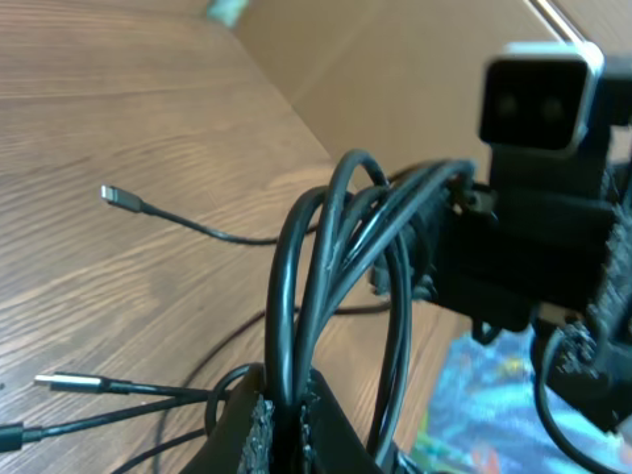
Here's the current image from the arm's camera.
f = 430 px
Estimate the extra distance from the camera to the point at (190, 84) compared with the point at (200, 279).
Depth difference is 19.6cm.
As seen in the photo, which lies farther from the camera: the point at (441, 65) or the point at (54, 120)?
The point at (441, 65) is more distant.
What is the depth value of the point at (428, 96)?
Maybe 76.5cm.
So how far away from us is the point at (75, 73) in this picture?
I'd say 53.8cm.
